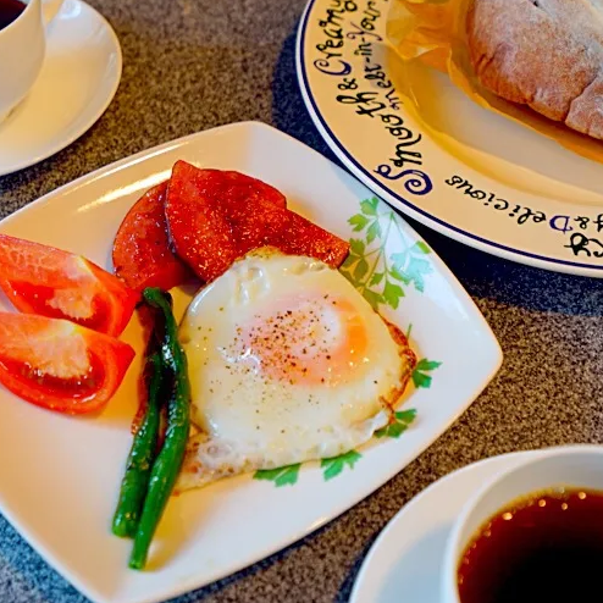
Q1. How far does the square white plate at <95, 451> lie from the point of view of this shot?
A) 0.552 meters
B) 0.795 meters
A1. A

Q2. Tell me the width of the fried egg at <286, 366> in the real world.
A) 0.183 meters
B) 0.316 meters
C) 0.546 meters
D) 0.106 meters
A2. D

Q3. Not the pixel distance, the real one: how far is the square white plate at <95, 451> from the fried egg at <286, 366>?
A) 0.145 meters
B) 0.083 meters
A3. B

